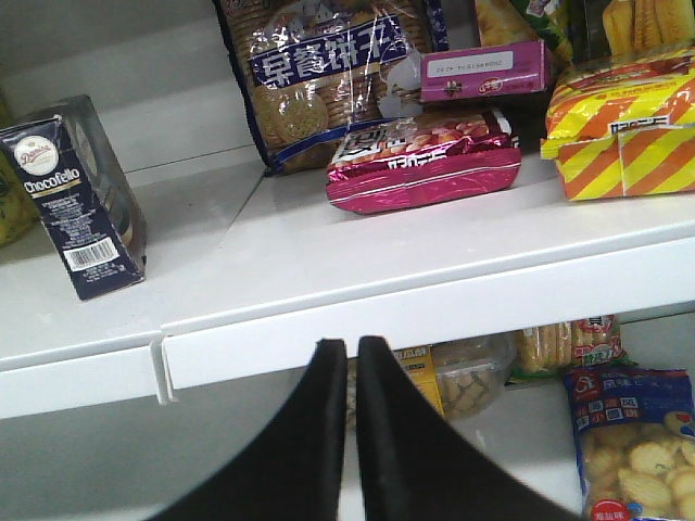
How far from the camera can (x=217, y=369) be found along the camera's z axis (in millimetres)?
285

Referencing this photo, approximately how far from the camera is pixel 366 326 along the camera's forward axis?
0.27 m

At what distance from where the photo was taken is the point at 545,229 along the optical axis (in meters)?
0.28

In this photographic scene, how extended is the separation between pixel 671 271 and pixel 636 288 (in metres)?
0.02

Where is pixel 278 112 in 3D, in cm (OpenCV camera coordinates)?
(-6.4, -12.2, 49.2)

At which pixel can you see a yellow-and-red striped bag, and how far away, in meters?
[624,121], 0.254 meters

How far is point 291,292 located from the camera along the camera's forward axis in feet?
0.95

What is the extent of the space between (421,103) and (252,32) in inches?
6.51

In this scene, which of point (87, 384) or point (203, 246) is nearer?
point (87, 384)

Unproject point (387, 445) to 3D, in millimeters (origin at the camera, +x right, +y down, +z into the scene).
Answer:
(5, 28, 75)

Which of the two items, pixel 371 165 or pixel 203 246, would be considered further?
pixel 203 246

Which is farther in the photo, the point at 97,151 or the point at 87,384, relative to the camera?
the point at 97,151

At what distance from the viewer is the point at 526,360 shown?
0.60m

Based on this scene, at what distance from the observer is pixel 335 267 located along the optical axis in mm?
303

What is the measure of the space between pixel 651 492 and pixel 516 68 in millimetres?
343

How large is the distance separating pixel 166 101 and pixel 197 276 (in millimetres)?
323

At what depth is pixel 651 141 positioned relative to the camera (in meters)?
0.25

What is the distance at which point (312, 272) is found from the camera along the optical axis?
12.01 inches
